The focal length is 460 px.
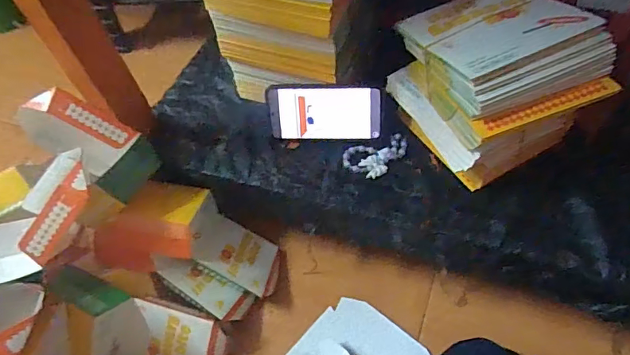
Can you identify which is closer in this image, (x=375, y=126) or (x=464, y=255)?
(x=464, y=255)

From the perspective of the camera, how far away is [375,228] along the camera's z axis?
1.885 feet

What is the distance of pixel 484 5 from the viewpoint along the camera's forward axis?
0.56 meters

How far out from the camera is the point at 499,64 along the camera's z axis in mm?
473

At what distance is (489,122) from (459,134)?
5.4 cm

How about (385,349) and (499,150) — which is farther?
(385,349)

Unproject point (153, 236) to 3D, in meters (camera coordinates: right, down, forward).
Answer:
(-0.221, 0.081, 0.652)

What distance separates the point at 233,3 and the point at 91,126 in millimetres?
236

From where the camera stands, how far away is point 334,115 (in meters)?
0.64

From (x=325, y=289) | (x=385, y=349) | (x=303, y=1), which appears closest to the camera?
(x=303, y=1)

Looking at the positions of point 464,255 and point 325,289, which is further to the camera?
point 325,289

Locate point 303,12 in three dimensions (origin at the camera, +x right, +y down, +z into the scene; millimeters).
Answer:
(-13, -198, 564)

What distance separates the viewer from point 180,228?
1.973ft

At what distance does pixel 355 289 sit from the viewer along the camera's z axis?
678 mm

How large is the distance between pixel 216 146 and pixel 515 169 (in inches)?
15.95

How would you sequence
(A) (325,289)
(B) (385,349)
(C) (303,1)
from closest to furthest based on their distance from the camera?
(C) (303,1), (B) (385,349), (A) (325,289)

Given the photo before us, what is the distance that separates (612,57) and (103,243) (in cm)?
66.3

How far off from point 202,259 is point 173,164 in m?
0.14

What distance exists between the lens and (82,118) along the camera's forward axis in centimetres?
60.1

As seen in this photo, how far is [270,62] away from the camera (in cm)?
65.2

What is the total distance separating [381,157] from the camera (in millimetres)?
622

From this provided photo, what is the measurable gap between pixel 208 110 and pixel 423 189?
34.7 cm

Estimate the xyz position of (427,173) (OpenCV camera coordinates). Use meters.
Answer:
(0.148, -0.004, 0.599)
